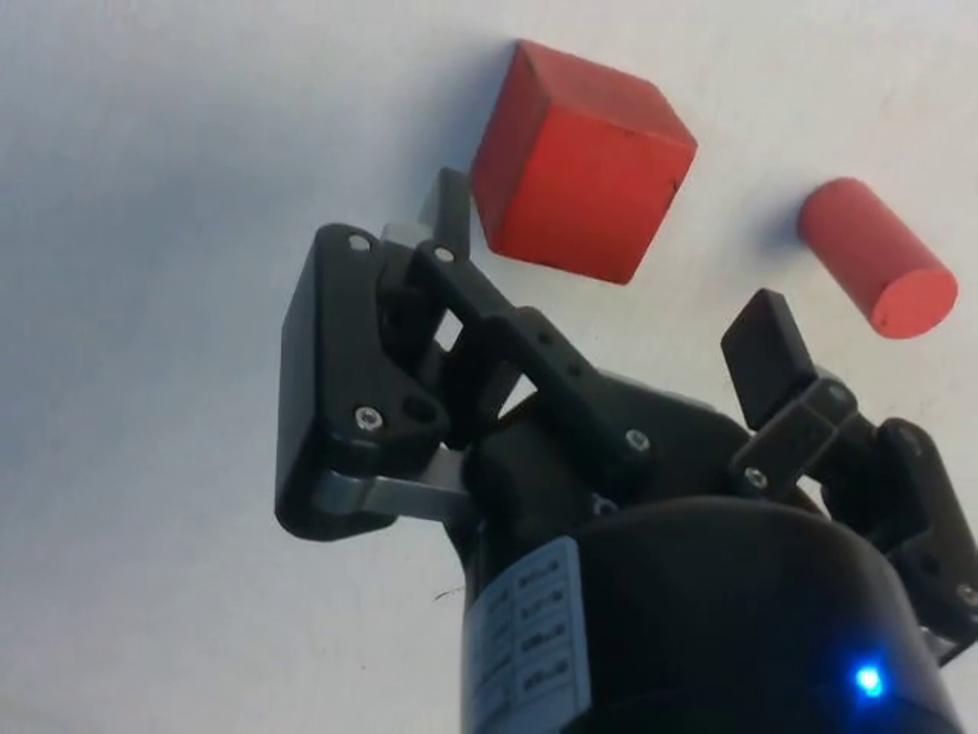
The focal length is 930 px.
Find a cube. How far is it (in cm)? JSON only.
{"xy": [581, 161], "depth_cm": 26.7}
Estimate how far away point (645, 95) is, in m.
0.292
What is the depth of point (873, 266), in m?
0.309
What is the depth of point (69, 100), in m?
0.286
